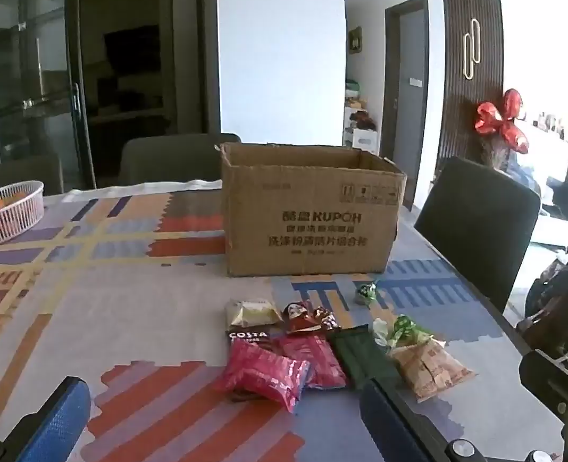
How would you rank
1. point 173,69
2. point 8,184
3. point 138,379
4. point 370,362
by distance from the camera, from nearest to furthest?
point 138,379, point 370,362, point 8,184, point 173,69

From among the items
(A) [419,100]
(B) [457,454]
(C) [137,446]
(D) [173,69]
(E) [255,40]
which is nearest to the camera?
(B) [457,454]

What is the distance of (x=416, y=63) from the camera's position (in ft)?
9.755

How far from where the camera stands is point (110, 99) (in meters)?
1.603

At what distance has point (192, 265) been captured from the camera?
1.467 ft

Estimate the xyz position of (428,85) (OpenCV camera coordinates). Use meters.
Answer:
(1.297, -1.296, 2.479)

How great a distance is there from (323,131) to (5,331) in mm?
1539

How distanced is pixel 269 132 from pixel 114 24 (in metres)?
1.099

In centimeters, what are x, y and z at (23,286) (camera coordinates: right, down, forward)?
(-38.1, 6.7, 36.5)

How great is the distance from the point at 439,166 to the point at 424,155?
0.211 meters

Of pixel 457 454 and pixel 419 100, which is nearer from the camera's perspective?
pixel 457 454

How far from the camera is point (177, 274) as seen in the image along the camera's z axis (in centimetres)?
42.2

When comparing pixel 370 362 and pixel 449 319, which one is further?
pixel 449 319

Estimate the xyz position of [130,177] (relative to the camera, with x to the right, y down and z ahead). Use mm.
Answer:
(-443, -172, 885)

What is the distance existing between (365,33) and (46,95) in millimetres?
3646

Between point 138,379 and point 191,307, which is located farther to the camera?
point 191,307

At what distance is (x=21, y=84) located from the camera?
127.9 centimetres

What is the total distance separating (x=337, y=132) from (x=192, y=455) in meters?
1.587

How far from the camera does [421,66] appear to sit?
291.3 cm

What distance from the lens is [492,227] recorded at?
0.746 meters

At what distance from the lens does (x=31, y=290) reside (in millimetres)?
357

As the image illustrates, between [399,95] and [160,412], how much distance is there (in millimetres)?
3873

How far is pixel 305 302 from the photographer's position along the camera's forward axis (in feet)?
1.168
